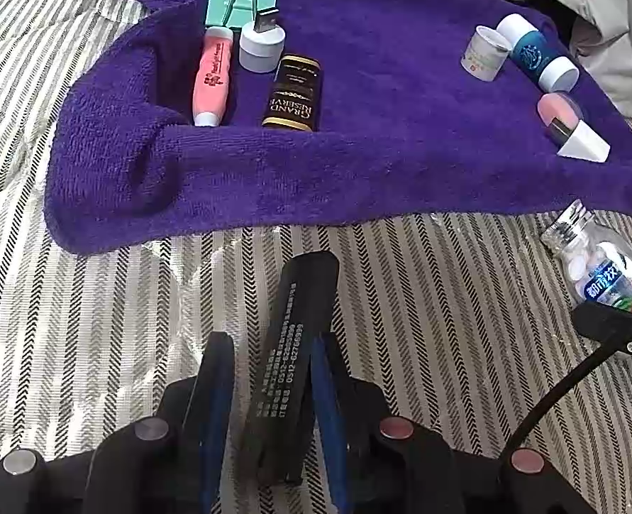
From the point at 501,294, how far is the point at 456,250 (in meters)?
0.029

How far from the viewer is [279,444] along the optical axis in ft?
0.351

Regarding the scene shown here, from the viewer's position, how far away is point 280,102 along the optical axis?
192 mm

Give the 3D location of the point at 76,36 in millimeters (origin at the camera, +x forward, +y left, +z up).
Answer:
(211, 144, 134)

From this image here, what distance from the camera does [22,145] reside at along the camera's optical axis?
0.539ft

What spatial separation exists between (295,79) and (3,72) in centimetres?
16.9

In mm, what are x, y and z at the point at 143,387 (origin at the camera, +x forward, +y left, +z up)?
(128, 55, -43)

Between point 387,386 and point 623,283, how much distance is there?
0.131m

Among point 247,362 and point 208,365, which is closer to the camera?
point 208,365

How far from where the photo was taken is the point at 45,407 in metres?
0.114

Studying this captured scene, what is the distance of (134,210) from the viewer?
14.3 centimetres

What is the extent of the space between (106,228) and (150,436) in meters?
0.091

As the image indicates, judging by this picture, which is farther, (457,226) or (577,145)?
(577,145)

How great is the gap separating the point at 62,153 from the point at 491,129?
234 millimetres

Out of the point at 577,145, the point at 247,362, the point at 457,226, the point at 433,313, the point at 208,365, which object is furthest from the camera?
the point at 577,145

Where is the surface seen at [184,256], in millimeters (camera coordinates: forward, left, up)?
(156, 49, 0)

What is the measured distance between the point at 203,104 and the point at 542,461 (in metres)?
0.180

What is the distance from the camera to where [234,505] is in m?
0.116

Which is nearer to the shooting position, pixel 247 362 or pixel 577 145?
pixel 247 362

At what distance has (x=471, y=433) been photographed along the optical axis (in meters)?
0.147

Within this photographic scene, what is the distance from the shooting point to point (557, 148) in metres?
0.260

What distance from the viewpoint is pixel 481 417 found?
15.2 centimetres

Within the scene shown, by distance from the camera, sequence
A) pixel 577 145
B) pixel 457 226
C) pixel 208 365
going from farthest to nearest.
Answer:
1. pixel 577 145
2. pixel 457 226
3. pixel 208 365
